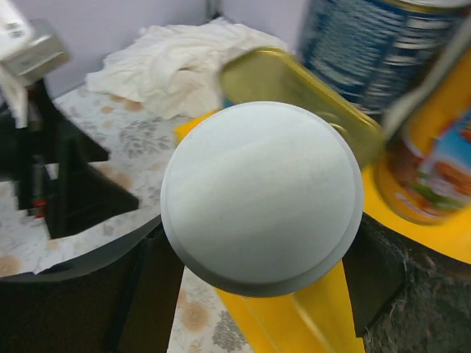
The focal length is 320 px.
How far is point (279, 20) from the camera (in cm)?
75.7
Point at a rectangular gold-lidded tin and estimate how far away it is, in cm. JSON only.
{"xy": [265, 74], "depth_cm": 19.4}
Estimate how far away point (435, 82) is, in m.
0.166
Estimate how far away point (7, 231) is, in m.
0.498
